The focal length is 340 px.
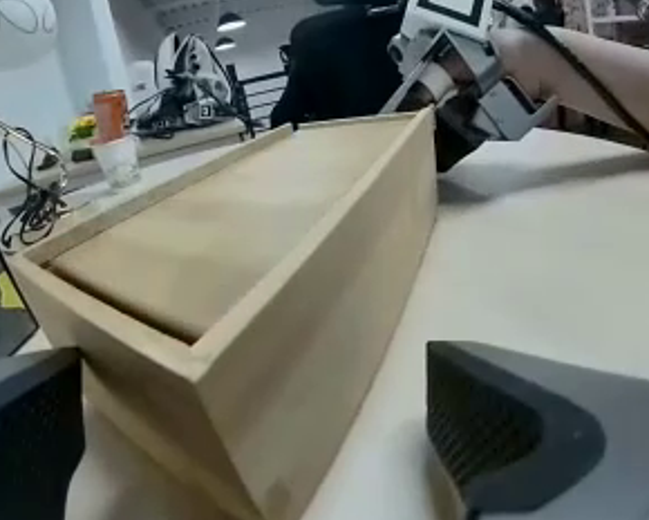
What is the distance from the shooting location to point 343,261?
93mm

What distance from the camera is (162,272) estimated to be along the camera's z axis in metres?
0.086

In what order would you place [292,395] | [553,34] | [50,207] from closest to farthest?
[292,395] < [553,34] < [50,207]

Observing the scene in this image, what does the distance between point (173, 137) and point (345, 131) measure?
1.152 meters

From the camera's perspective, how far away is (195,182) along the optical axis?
18.1cm

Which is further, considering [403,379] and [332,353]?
[403,379]

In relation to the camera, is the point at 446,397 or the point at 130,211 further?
the point at 130,211

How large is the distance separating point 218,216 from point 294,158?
0.080 meters

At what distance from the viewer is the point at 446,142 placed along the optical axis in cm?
27.9

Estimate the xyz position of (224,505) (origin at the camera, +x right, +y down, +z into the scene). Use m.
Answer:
(-0.024, 0.068, 0.083)

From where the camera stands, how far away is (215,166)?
192mm

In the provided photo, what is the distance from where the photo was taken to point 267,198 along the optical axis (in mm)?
133

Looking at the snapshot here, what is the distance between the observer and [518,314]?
154 millimetres

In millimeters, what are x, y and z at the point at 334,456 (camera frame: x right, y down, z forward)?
(5, 63, 106)

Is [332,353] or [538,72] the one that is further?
[538,72]

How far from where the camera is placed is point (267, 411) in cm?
6.7

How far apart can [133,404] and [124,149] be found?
21.35 inches

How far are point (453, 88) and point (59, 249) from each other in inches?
11.26

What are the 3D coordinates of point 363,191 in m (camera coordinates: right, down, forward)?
(0.012, -0.021, 0.102)

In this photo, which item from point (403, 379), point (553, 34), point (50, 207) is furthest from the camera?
point (50, 207)

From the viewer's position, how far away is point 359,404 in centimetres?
12.1

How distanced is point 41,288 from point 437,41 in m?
0.292

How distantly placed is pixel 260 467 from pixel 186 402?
26 mm
